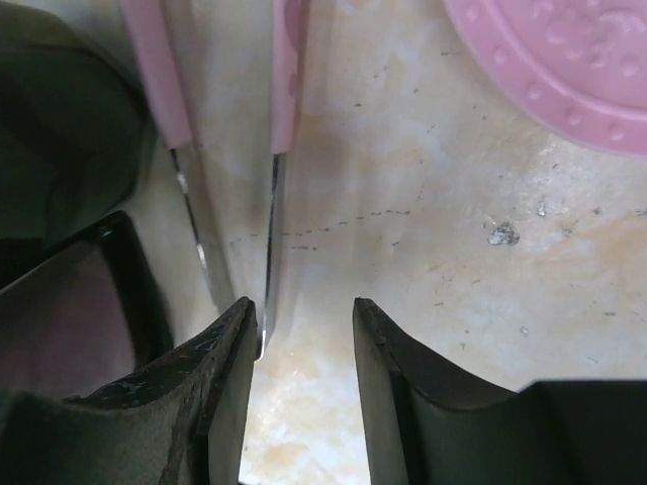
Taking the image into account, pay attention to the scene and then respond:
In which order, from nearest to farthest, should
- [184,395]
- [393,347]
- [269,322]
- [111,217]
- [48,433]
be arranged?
1. [48,433]
2. [184,395]
3. [393,347]
4. [111,217]
5. [269,322]

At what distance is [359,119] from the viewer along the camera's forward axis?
14.1 cm

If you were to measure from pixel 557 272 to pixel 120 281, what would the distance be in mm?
140

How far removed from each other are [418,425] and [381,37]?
0.112m

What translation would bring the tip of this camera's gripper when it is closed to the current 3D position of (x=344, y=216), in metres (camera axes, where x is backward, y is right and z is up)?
(-0.006, 0.013, 0.031)

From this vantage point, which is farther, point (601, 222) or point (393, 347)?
point (601, 222)

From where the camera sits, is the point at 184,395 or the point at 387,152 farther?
the point at 387,152

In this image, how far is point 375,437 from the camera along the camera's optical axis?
9.8 cm

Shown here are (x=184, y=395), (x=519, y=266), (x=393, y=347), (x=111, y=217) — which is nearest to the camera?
(x=184, y=395)

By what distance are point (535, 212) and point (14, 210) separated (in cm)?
14.3

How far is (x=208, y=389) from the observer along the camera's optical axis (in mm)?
82

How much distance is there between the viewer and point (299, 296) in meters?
0.170

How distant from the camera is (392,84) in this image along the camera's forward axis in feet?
0.445

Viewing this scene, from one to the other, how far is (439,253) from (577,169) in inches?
1.97

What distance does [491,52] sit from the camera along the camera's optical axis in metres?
0.108

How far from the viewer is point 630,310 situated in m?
0.150

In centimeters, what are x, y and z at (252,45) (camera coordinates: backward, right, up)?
(-13.8, -2.3, 6.2)

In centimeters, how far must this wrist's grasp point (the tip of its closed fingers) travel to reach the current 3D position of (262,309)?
3.3

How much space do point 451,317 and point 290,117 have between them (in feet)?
0.302

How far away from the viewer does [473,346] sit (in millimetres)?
166

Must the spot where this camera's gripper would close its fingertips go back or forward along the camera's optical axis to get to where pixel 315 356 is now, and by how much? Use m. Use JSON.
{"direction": "forward", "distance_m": 0.030}

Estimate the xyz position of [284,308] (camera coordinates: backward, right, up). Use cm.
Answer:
(-17.3, -1.5, -2.6)

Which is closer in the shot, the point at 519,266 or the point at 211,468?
the point at 211,468

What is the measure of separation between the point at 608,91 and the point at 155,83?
129mm

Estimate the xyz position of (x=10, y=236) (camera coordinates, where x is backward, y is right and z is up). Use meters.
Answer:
(-0.088, -0.064, 0.001)

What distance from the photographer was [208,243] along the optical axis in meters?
0.167

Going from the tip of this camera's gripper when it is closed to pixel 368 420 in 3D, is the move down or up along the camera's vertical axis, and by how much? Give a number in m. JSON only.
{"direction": "down", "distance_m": 0.023}
